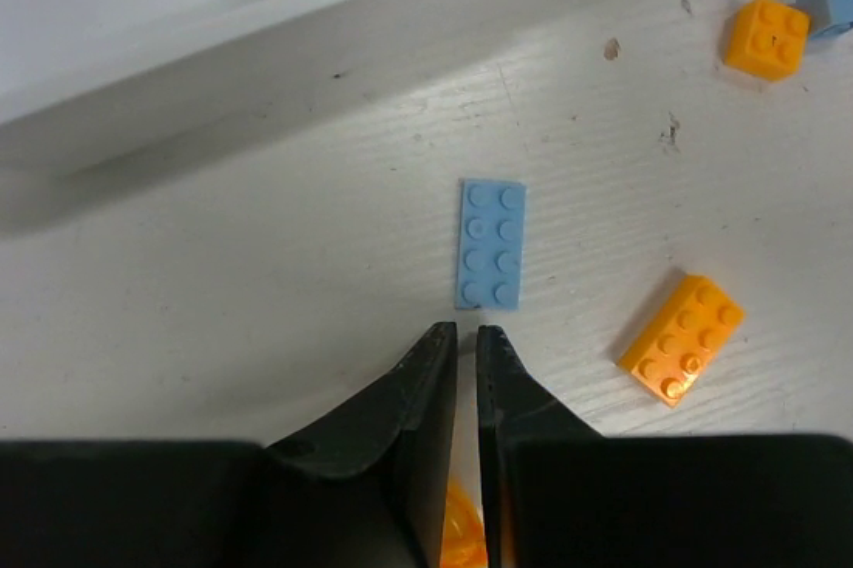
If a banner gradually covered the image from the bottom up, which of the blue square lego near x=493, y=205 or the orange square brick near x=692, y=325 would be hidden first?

the orange square brick

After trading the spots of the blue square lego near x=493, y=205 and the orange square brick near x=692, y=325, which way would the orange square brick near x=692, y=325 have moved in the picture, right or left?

left

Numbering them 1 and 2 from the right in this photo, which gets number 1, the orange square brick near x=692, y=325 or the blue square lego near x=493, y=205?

the orange square brick

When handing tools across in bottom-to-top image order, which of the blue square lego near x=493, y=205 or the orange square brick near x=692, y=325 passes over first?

the orange square brick

